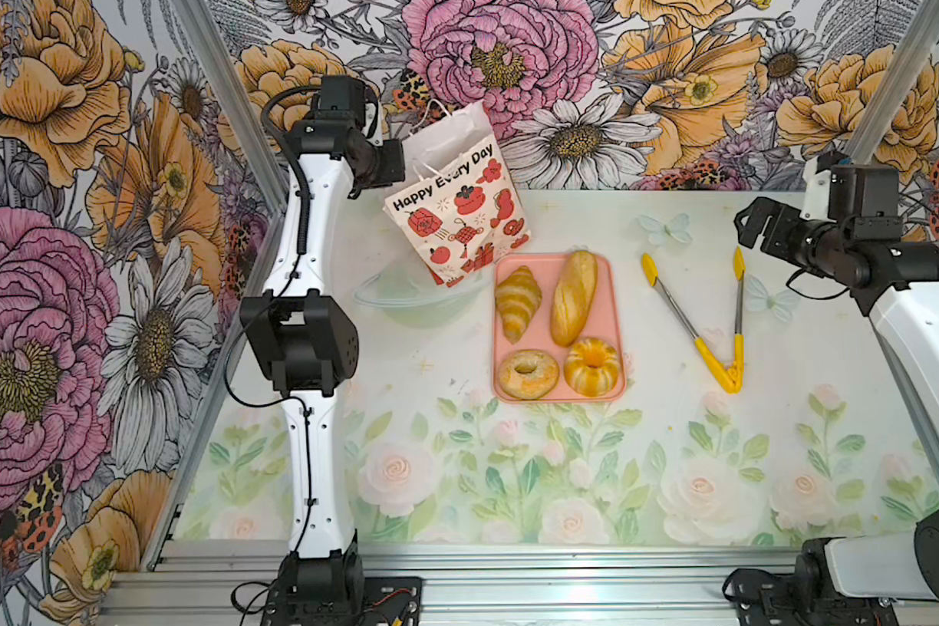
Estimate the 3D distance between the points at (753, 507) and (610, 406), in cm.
24.8
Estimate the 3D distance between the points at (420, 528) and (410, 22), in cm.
79.1
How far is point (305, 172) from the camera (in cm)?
66.5
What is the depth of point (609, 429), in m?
0.919
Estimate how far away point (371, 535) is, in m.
0.816
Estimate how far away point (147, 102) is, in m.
0.850
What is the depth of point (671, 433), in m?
0.916
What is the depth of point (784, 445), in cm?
90.1
